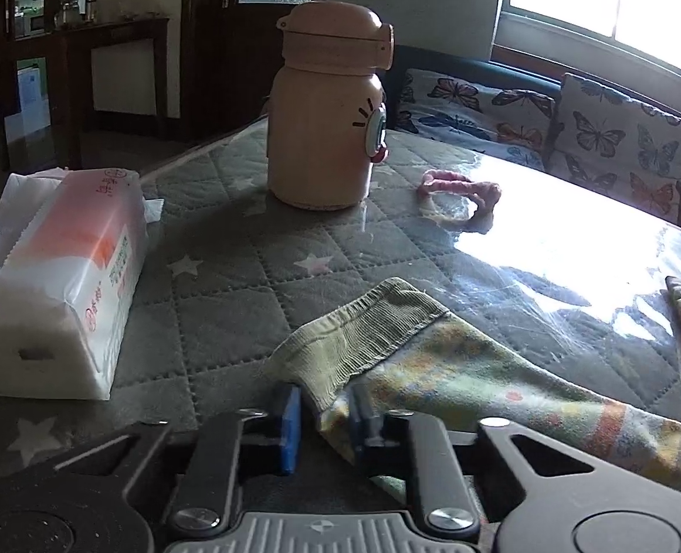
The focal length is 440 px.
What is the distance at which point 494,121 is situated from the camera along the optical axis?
1.54 metres

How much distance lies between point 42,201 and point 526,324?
0.920 feet

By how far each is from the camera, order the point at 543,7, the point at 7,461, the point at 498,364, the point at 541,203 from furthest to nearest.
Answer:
the point at 543,7 → the point at 541,203 → the point at 498,364 → the point at 7,461

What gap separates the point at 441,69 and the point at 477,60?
182 millimetres

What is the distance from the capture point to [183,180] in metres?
0.35

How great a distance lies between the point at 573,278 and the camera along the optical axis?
29.2cm

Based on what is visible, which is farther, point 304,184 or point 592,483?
point 304,184

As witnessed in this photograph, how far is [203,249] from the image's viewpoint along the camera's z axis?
267mm

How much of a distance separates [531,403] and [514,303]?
9.2cm

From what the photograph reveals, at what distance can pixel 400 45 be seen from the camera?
168.5 centimetres

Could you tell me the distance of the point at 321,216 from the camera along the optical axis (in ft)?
1.04

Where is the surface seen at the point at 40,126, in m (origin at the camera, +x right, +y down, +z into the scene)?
(-2.444, -1.261, 2.802)

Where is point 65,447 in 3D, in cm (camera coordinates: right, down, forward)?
(-11.0, 6.8, 14.0)

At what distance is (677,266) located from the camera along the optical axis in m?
0.35

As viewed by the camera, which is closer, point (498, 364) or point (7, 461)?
point (7, 461)

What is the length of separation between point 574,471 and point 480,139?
160.2 cm

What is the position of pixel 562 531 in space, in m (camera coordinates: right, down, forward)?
(0.035, 0.039, 0.053)

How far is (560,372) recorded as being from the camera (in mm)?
209

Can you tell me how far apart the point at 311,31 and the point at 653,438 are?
0.31m

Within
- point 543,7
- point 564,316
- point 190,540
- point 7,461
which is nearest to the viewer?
point 190,540

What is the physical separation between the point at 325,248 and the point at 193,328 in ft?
0.35

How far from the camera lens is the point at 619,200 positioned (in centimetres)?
141.6

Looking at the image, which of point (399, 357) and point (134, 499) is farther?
point (399, 357)
